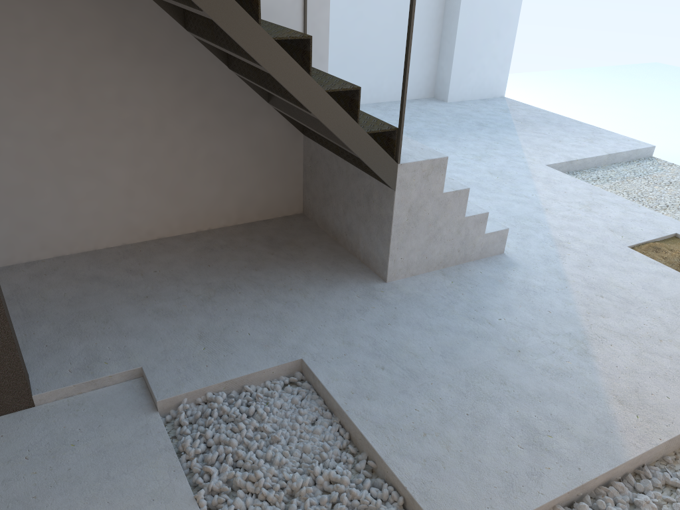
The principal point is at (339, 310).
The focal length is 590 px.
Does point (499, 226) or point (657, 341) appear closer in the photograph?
point (657, 341)

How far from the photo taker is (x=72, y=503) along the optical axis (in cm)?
217

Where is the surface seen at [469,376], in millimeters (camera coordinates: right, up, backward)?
(620, -314, -2798)

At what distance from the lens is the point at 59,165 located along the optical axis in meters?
3.38

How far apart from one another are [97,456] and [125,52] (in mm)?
2226

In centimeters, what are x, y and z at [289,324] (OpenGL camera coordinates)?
(-27, -7, -310)

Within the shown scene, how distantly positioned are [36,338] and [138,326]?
485mm

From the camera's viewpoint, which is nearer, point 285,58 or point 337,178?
point 285,58

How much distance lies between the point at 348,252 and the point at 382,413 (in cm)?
154

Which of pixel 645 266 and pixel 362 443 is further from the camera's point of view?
pixel 645 266

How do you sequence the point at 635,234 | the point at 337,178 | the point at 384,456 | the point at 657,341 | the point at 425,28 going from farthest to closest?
the point at 425,28 → the point at 635,234 → the point at 337,178 → the point at 657,341 → the point at 384,456

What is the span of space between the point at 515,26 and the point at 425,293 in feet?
18.3

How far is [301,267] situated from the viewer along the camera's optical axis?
11.9ft

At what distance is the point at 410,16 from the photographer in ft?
9.05

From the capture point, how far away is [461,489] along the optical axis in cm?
222

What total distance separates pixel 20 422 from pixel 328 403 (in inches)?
52.2

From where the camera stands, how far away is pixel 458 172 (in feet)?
17.2

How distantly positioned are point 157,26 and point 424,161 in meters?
1.67

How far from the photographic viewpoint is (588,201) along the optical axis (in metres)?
4.78

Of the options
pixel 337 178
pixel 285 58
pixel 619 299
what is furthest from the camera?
pixel 337 178

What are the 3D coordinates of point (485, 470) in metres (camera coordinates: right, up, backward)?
(0.57, -0.63, -2.30)

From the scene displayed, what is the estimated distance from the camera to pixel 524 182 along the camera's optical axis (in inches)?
200

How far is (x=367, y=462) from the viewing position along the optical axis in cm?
240
